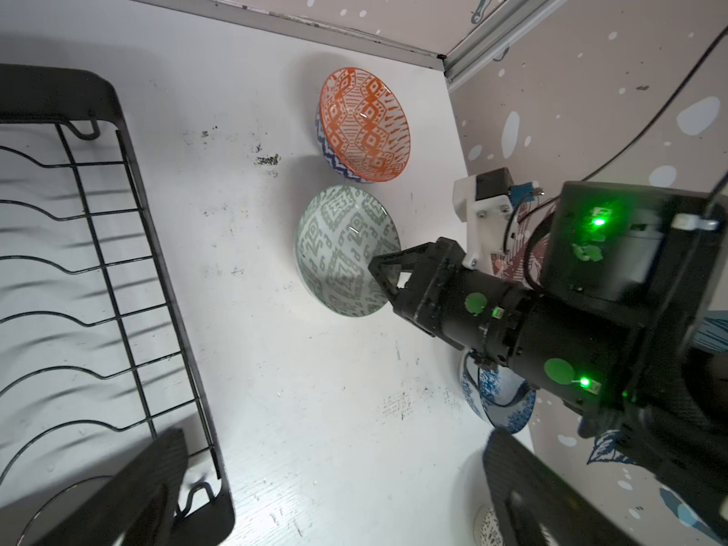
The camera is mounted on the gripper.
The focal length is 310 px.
* **gripper approach offset of the orange-red patterned bowl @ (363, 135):** 338 millimetres
* **the orange-red patterned bowl offset from gripper (L/R):** right: 42 millimetres
* **the orange-red patterned bowl height off gripper centerline, wrist view:** up: 54 millimetres
